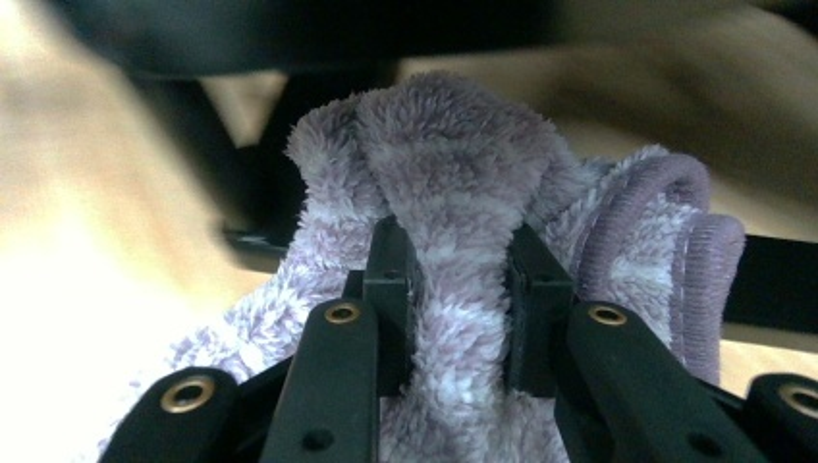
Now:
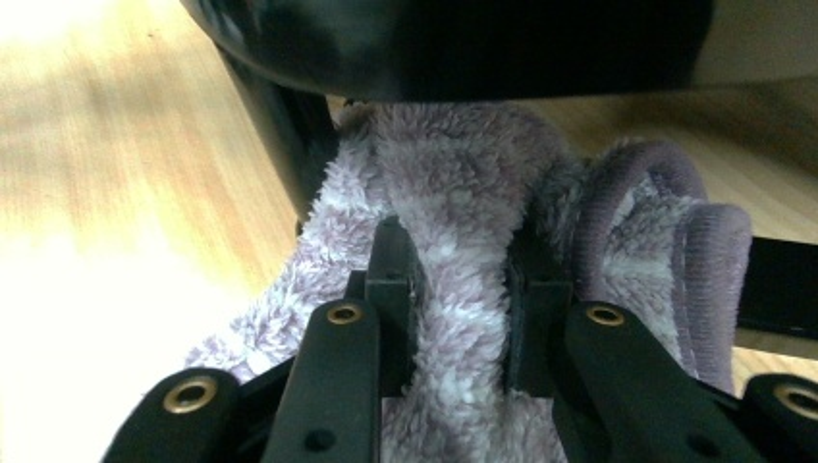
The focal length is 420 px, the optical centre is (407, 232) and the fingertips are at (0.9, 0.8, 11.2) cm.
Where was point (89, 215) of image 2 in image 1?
[6, 214]
